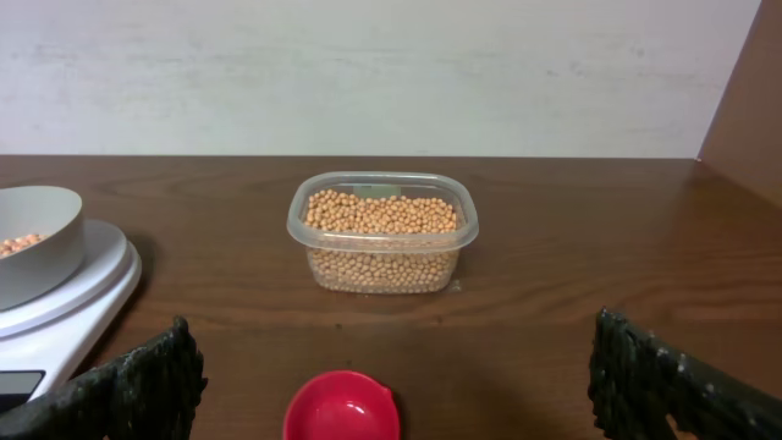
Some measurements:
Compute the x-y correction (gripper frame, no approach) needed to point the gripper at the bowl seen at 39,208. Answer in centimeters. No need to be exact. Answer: 29 centimeters to the left, 5 centimeters down
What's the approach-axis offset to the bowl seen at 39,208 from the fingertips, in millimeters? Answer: 222 millimeters
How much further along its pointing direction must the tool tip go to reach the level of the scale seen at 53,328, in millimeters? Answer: 143 millimeters
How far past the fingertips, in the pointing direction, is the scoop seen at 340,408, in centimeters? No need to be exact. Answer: 10 centimeters
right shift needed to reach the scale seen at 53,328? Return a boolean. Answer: false
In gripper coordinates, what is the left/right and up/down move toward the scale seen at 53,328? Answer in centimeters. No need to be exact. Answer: 23 centimeters to the left, 11 centimeters down
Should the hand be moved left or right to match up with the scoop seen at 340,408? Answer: left
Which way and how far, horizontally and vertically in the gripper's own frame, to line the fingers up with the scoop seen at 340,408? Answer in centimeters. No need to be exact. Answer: 3 centimeters to the left, 13 centimeters down
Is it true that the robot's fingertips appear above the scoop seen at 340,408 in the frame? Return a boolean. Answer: true
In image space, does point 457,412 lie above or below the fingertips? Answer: below
